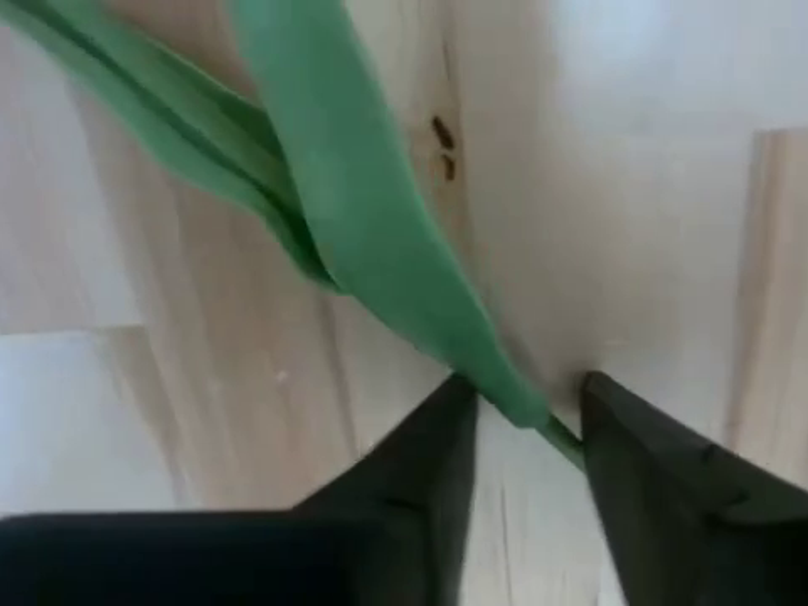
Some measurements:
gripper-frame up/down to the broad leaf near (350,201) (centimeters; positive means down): -4
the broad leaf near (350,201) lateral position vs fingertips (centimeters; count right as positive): -3
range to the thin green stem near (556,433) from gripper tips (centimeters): 1
